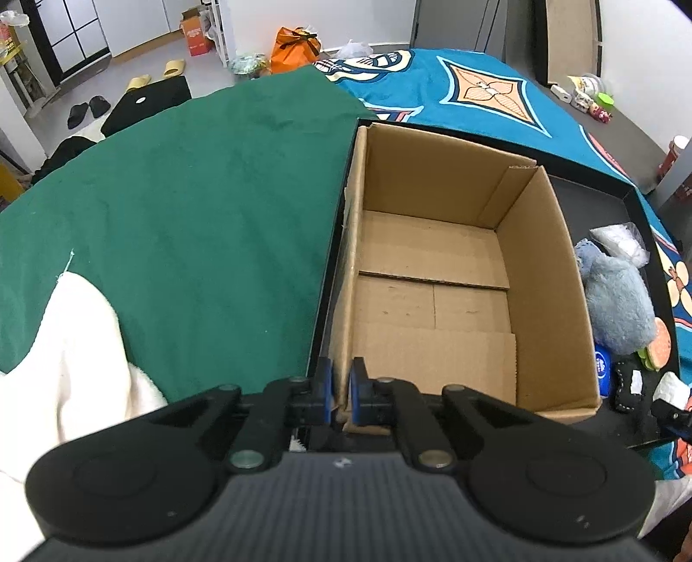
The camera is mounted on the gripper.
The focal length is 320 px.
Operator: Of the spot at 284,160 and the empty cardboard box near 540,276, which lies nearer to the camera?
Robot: The empty cardboard box near 540,276
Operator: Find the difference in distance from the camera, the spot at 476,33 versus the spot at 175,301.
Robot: ~66.6 cm
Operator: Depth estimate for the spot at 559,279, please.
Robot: ~18.2 cm
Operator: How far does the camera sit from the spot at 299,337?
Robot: ~25.4 cm
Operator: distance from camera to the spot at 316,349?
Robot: ~22.2 cm
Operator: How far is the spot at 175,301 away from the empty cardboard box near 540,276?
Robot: ~30.7 cm
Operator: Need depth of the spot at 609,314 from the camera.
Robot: ~20.6 cm
